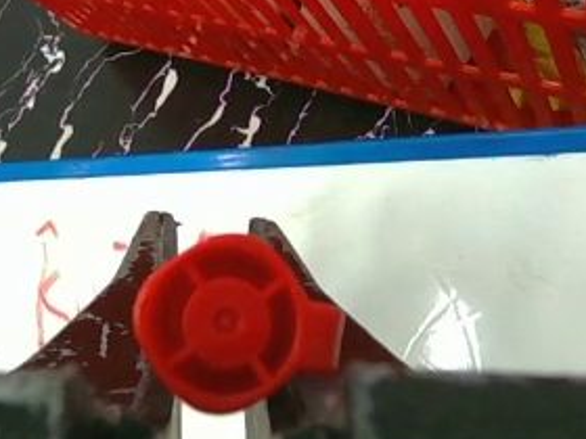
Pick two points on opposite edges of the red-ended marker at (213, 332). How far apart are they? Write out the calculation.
True span ~ 1.5 cm
Edge pixels: (152, 363), (302, 289)
Span in the image = sqrt((302 - 152)**2 + (363 - 289)**2) = 167 px
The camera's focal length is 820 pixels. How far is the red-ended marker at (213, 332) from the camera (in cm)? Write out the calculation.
Distance = focal length * true span / span in the image = 820 * 1.5 / 167 = 7.4 cm
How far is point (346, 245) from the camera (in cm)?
20.1
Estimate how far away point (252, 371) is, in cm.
7.6
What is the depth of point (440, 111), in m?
0.34
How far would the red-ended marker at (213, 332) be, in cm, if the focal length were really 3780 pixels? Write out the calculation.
Distance = focal length * true span / span in the image = 3780 * 1.5 / 167 = 34.0 cm
